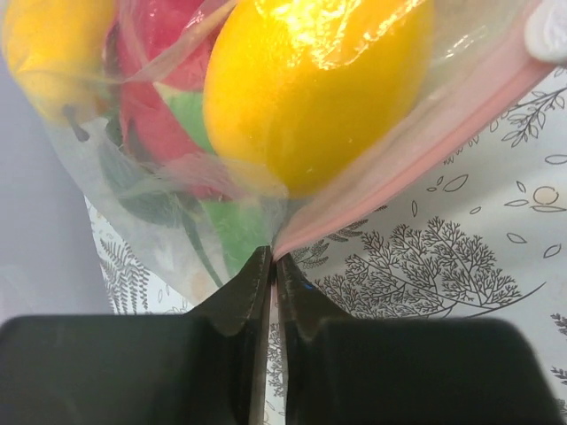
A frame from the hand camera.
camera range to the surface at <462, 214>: 15.0 centimeters
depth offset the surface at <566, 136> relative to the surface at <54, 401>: 9.8 centimeters
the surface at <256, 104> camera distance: 11.3 centimeters
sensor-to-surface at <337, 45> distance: 9.9 centimeters
